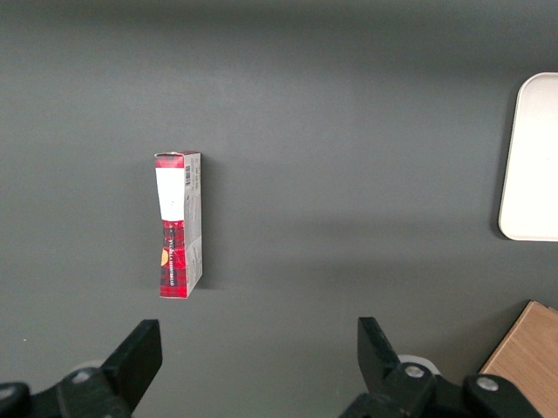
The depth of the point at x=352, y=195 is 21.0 inches.
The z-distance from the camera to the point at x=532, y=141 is 20.4 inches.
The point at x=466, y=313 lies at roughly 22.6 inches from the camera.
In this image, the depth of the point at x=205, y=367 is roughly 23.2 inches.
